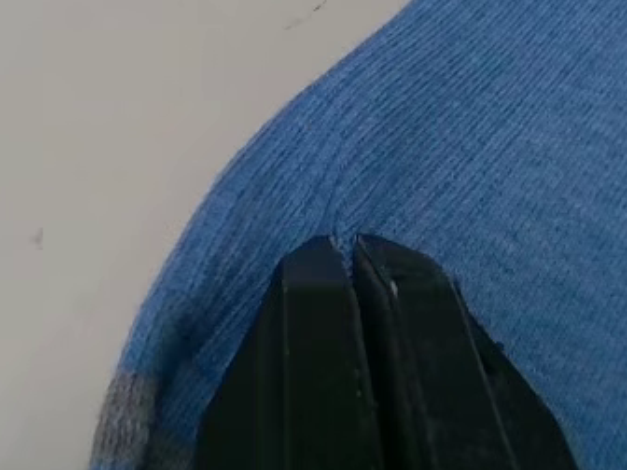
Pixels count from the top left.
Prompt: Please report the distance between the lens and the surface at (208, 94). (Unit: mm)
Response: 118 mm.

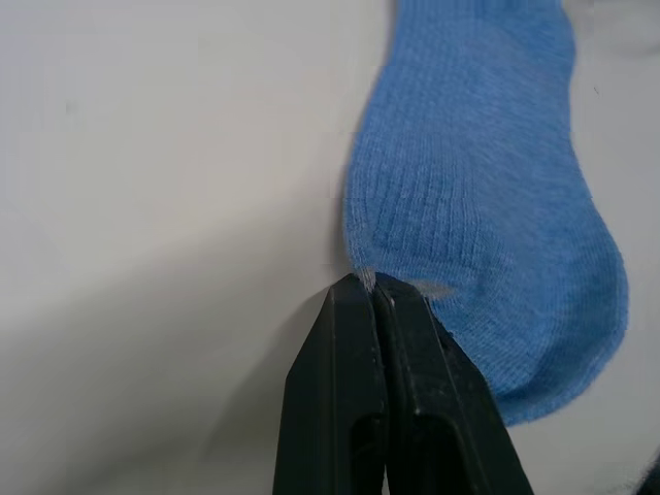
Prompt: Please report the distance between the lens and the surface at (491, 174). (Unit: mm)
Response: 122 mm.

